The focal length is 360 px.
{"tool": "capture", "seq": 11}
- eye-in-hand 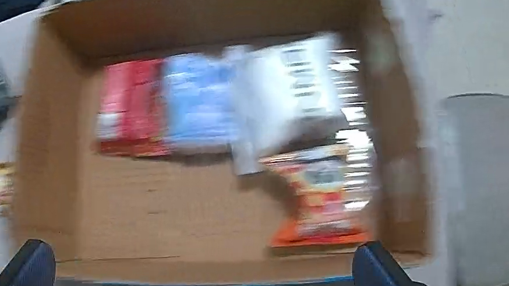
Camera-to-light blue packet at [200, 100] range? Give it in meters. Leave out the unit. 0.339
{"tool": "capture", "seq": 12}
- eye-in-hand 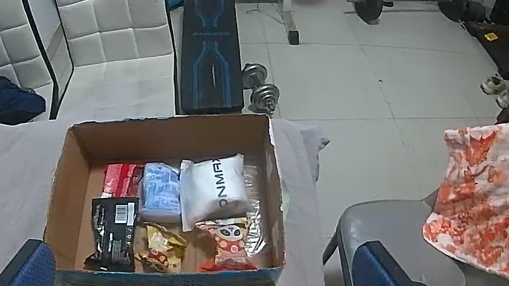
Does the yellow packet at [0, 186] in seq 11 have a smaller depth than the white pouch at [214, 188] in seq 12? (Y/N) Y
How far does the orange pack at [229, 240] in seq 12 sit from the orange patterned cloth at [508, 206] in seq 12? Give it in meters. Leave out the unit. 0.685
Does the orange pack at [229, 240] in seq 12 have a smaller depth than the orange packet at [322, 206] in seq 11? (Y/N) N
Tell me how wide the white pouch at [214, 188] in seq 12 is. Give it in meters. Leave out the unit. 0.105
